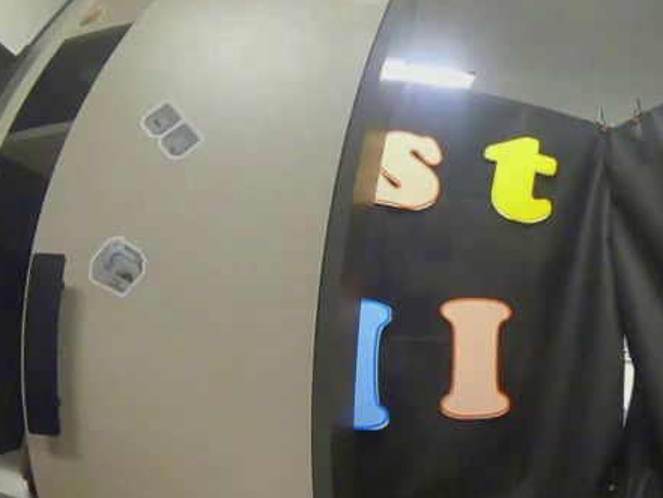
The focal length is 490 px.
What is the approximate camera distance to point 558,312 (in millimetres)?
1083

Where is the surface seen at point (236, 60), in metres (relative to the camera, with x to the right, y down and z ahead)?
(-0.100, -0.189, 0.397)

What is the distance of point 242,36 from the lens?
1.327 feet

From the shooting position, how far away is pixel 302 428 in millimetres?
356

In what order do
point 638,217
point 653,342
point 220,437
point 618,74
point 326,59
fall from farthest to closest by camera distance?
point 618,74, point 638,217, point 653,342, point 326,59, point 220,437

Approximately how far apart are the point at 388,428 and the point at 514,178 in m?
0.792

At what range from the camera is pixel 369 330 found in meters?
1.066

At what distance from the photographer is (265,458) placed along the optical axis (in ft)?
1.135

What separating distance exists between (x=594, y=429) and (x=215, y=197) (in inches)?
39.99

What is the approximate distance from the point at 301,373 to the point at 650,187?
104.8 centimetres

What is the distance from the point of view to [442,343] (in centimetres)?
106.2

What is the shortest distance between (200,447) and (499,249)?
3.190 feet

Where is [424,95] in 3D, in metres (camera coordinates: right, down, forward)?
(0.220, -0.493, 1.281)

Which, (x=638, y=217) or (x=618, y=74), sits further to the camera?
(x=618, y=74)

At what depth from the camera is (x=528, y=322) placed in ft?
3.533

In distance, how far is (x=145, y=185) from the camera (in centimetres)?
35.7

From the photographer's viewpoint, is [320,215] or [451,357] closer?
[320,215]

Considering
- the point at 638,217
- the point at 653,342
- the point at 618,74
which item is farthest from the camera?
the point at 618,74

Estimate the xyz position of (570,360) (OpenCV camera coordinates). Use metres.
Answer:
(0.573, 0.299, 1.019)

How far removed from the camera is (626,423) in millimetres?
878

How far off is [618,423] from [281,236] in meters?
0.969

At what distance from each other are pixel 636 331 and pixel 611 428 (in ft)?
0.893

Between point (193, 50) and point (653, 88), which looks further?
point (653, 88)
